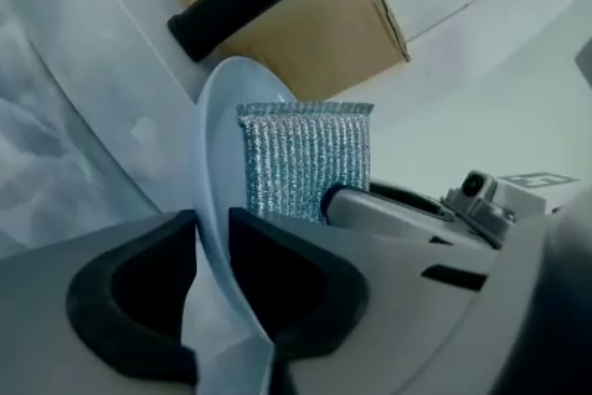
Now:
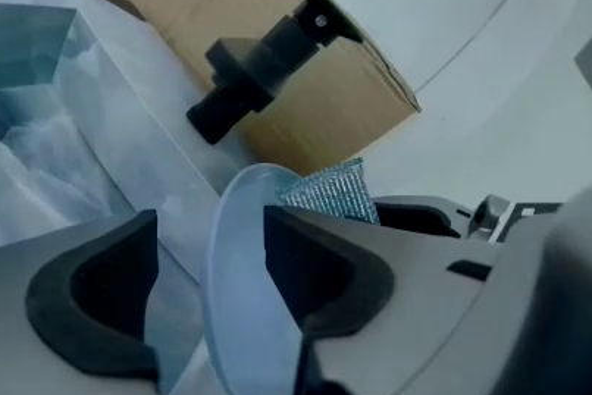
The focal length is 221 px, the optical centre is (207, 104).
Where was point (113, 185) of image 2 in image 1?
[72, 108]
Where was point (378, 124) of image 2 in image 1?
[366, 65]
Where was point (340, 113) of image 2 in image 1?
[330, 48]
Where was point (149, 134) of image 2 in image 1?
[121, 41]
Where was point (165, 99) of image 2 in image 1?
[143, 2]
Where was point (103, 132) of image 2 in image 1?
[61, 44]
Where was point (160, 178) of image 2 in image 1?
[132, 97]
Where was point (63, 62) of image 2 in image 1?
out of view
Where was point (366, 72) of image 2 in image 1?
[364, 10]
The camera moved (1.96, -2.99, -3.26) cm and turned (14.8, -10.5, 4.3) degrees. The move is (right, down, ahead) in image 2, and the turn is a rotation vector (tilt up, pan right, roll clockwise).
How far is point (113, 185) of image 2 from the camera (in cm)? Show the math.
Match in image 1: (72, 108)
Lens distortion: too large to triangulate
Depth ≈ 26.1 cm
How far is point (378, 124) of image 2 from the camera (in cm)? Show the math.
Match in image 1: (366, 65)
Lens distortion: too large to triangulate
Depth ≈ 23.1 cm
